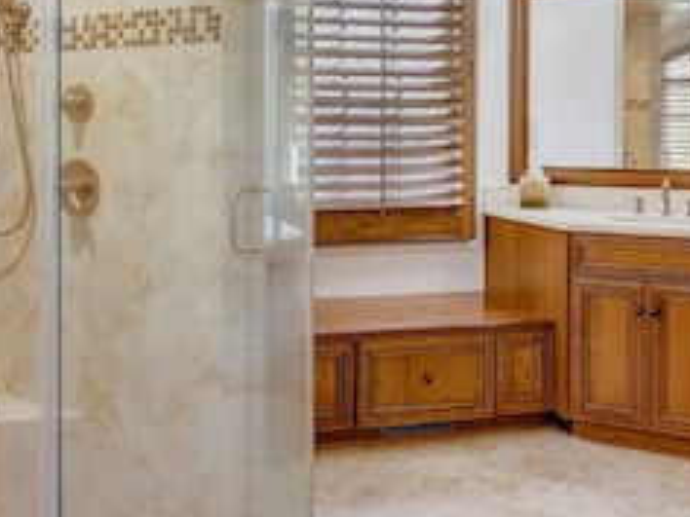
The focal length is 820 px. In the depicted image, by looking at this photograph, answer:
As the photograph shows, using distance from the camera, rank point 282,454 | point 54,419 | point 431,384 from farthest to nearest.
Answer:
point 431,384, point 282,454, point 54,419

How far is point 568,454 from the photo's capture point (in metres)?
3.37

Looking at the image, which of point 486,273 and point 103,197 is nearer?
point 103,197

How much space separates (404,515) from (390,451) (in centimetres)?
55

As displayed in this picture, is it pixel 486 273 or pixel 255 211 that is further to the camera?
pixel 486 273

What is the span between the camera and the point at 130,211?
214 centimetres

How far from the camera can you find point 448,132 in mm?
3804

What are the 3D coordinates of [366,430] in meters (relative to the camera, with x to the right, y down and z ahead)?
(0.08, 0.67, 3.45)

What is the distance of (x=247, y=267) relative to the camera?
2215 mm

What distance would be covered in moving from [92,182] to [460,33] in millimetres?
2265

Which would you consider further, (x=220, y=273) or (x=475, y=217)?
(x=475, y=217)

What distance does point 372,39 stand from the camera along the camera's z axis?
3.59 metres

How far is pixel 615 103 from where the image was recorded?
3.77 meters

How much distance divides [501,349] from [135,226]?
186 centimetres

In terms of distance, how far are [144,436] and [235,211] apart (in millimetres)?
646

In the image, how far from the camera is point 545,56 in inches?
152

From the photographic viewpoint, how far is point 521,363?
11.7 feet

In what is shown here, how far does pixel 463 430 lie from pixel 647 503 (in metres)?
0.83

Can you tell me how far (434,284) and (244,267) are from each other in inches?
72.8

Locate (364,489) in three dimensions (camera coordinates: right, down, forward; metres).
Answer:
(0.06, 0.79, 3.03)

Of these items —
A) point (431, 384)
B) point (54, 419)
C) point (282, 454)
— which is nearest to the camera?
point (54, 419)

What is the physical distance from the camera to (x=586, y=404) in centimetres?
348

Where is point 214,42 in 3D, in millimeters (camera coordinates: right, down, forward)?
(-348, -581, 2107)
